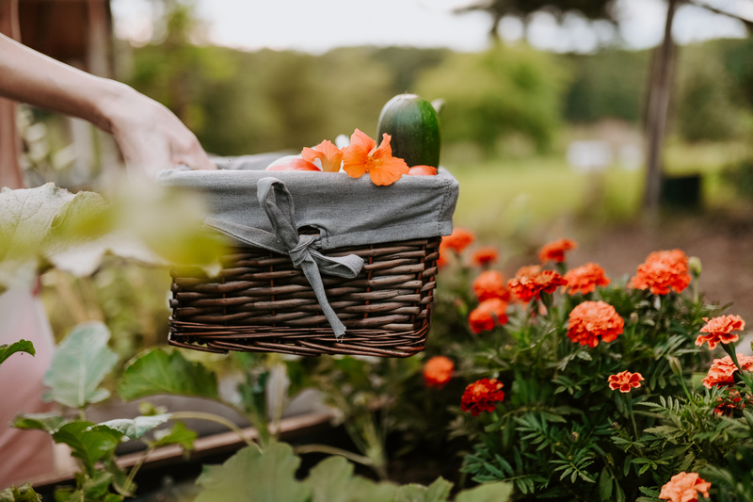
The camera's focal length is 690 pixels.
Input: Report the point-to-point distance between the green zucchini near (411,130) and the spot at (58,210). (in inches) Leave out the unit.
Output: 15.4
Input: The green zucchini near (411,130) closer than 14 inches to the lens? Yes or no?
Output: no
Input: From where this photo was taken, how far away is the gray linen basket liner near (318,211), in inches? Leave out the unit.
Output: 26.9
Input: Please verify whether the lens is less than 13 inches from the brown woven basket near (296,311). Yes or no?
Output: no
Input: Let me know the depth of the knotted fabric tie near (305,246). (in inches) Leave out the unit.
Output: 26.5
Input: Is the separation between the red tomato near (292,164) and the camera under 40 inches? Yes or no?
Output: yes
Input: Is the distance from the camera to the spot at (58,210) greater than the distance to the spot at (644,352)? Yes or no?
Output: no
